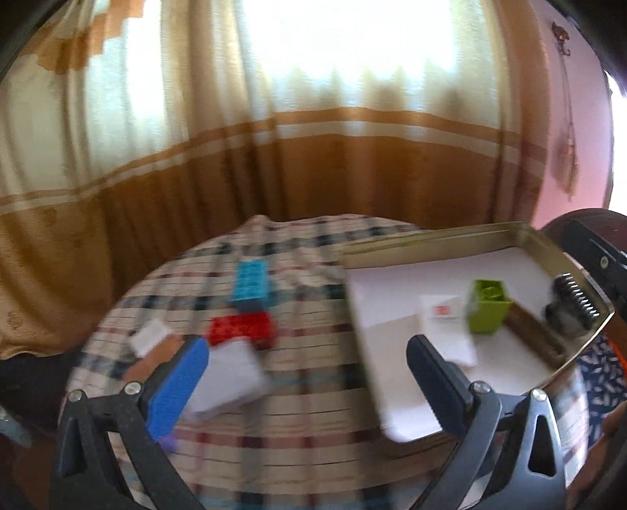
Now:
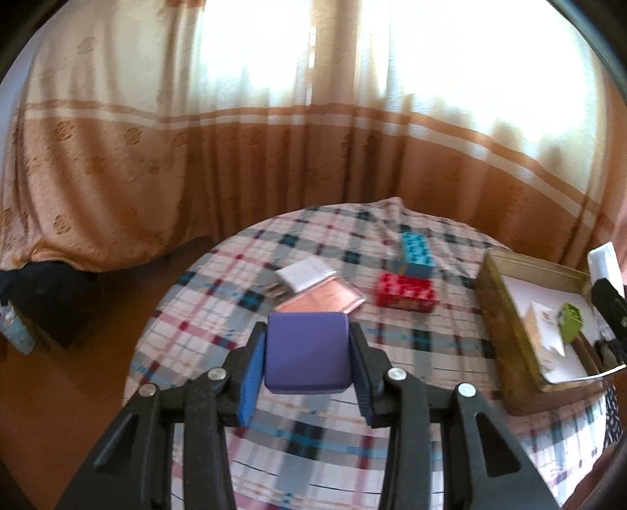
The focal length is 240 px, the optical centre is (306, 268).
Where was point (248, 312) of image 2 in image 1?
[115, 381]
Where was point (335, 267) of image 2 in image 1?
[183, 320]
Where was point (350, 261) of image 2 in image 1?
[199, 307]
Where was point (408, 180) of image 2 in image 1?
[293, 184]
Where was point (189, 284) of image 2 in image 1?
[81, 364]
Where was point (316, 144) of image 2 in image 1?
[201, 177]
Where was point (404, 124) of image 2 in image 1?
[273, 128]
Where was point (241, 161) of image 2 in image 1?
[148, 212]
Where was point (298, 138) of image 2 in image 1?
[185, 176]
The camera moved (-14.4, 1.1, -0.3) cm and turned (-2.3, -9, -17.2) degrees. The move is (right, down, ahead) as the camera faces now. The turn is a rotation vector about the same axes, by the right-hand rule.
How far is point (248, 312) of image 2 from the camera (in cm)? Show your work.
Match in image 1: (115, 381)
Lens distortion: too large to triangulate
Estimated depth ≈ 20.9 cm
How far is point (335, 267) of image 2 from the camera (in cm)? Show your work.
Match in image 1: (183, 320)
Lens distortion: too large to triangulate
Estimated depth ≈ 27.3 cm
